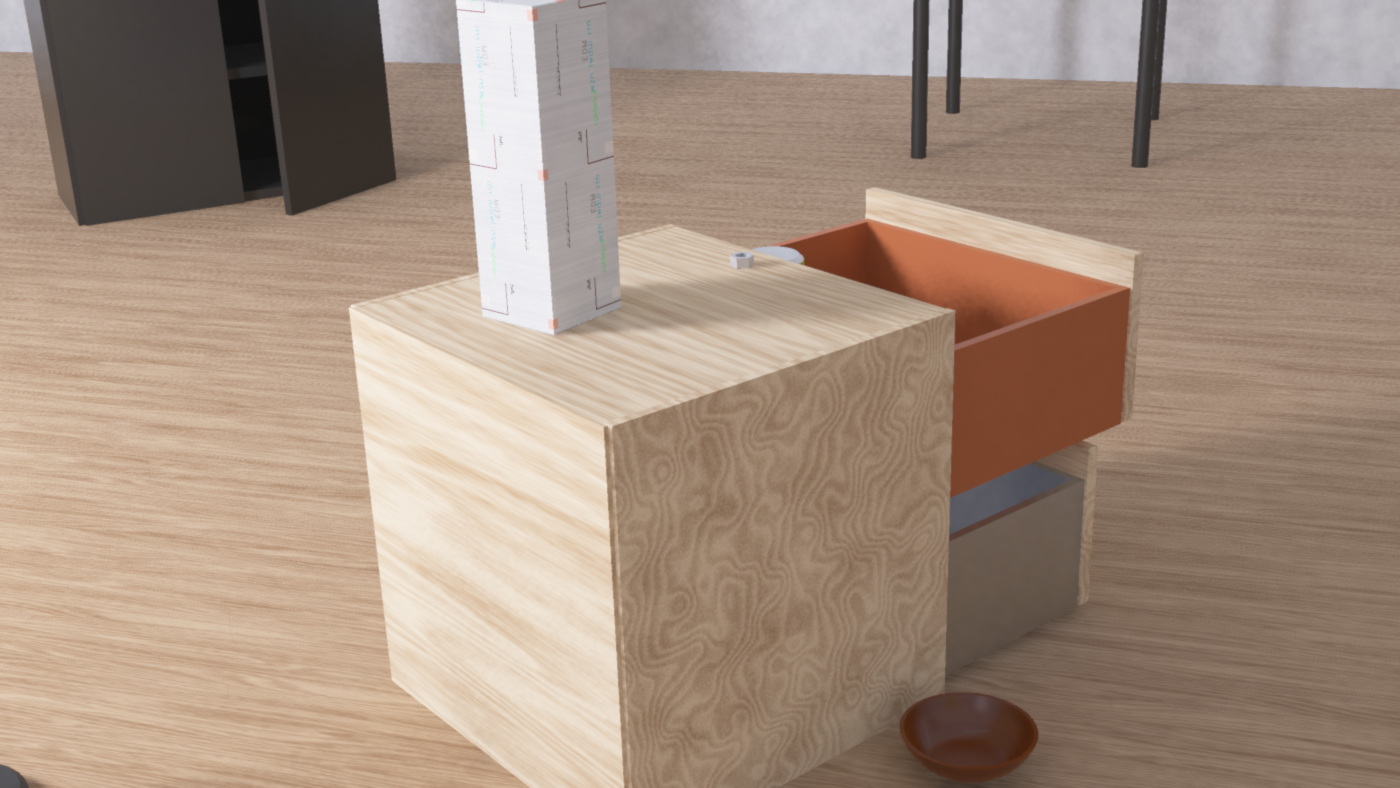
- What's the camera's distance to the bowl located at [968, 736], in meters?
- Approximately 1.21 metres
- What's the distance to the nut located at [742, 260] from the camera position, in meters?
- Approximately 1.26 metres
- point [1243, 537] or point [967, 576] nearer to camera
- Point [967, 576]
